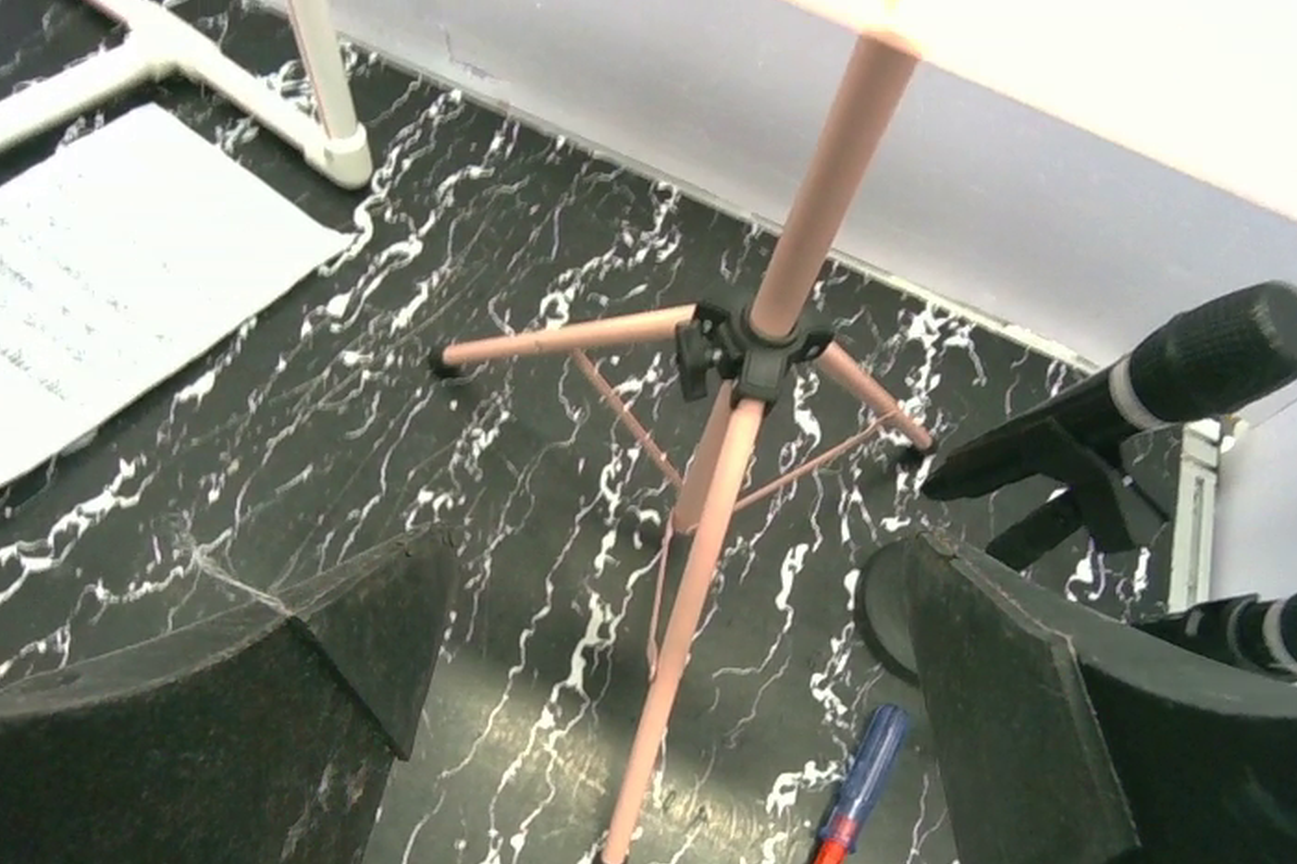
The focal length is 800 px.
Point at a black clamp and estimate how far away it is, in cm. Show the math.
Pixel: (722, 346)
Edges: (676, 349), (807, 361)
Size in the image = √((807 - 676)² + (361 - 349)²) = 132 px
Physical size ≈ 6.0 cm
Depth = focal length × physical size / size in the image = 800 × 6.0 / 132 = 36.4 cm
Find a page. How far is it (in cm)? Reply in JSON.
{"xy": [111, 261], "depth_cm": 57.7}
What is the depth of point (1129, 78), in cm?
14.0
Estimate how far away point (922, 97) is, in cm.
60.7
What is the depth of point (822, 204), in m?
0.27
